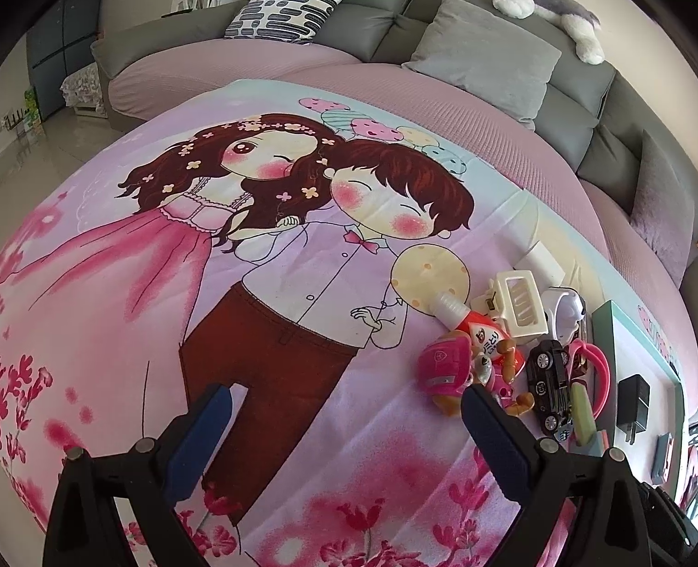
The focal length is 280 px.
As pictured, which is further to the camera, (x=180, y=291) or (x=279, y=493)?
(x=180, y=291)

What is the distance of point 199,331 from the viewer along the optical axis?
0.449 feet

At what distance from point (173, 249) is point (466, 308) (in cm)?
19.5

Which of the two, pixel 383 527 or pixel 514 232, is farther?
pixel 514 232

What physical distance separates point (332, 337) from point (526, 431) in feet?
0.36

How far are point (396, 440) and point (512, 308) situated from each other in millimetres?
117

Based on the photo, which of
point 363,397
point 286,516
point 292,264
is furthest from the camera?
point 292,264

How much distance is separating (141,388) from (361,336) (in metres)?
0.13

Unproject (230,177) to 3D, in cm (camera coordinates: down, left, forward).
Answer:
(-8.8, 9.6, 20.6)

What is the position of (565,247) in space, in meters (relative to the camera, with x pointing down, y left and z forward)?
(-0.051, -0.265, 0.270)

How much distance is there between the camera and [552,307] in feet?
0.55

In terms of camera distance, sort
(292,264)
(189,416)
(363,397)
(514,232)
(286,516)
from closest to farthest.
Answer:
(189,416), (286,516), (363,397), (292,264), (514,232)

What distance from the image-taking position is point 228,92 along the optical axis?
31.3 centimetres

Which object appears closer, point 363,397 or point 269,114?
point 363,397

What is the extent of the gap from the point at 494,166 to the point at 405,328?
1.090ft

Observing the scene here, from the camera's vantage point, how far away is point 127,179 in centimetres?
18.5

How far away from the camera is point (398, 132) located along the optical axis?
30.7 centimetres

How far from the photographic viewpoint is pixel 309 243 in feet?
0.62

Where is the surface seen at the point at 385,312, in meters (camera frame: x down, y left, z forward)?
(0.018, -0.023, 0.172)

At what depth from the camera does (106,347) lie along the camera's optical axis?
114mm

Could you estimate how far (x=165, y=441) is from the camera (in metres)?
0.06

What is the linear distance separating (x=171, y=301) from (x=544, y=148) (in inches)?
32.09

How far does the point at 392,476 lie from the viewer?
118 millimetres
